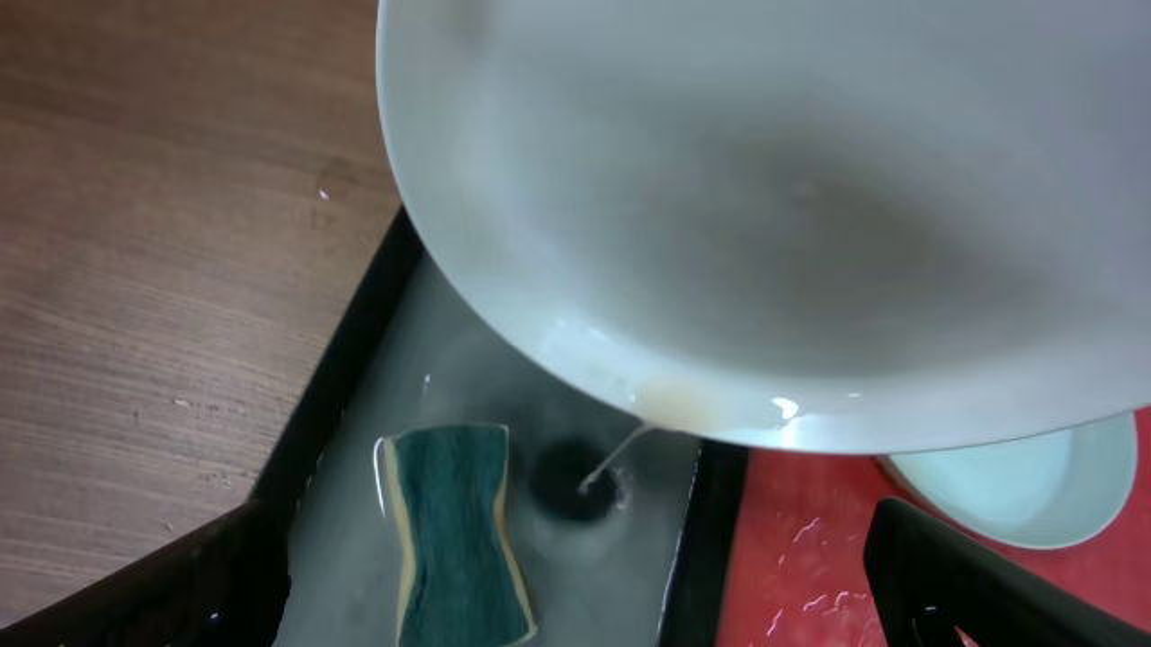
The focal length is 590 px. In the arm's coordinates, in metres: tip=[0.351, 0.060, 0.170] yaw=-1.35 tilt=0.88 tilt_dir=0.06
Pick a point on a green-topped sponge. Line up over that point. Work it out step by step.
Green-topped sponge: pixel (464, 610)
Spot straight below the gripper: (498, 557)
Error right in the image ≈ -0.012 m
Error up in the image ≈ -0.019 m
Image right, in the arm's axes = (cos(yaw), sin(yaw)) = (cos(-1.35), sin(-1.35)) = (0.219, -0.976)
Image up, in the arm's axes = (-sin(yaw), cos(yaw)) = (0.976, 0.219)
Move = error right × image right + error up × image up = -0.012 × (0.219, -0.976) + (-0.019) × (0.976, 0.219) = (-0.021, 0.008) m
New position = tip + move = (0.351, 0.060) + (-0.021, 0.008) = (0.330, 0.068) m
Distance to move = √((-0.021)² + 0.008²) = 0.022 m
Lined up before moving (within 0.02 m)? 0.022 ≥ 0.02, so no
